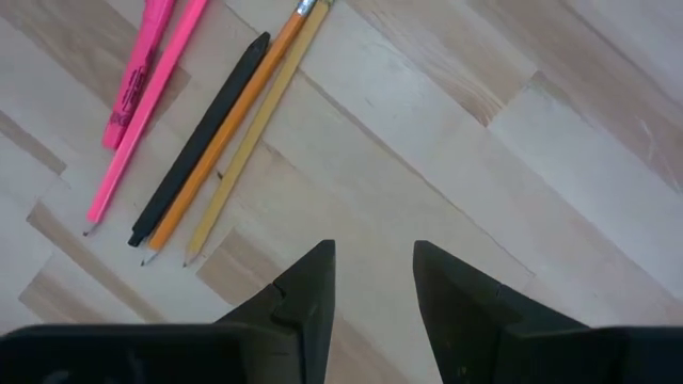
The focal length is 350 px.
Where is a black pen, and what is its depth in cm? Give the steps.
Location: (188, 158)
Opposite edges: (132, 245), (268, 33)
Size in pixels = sqrt((268 - 132)**2 + (245 - 33)**2) = 252 px
Real size ~ 14.7 cm
Depth = focal length * real size / size in pixels = 350 * 14.7 / 252 = 20.4 cm
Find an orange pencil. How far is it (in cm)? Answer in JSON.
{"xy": [290, 30], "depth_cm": 19.2}
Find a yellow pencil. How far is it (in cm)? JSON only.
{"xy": [248, 140], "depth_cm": 20.0}
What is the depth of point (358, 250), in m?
0.205
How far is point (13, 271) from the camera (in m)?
0.213
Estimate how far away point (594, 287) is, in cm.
20.2
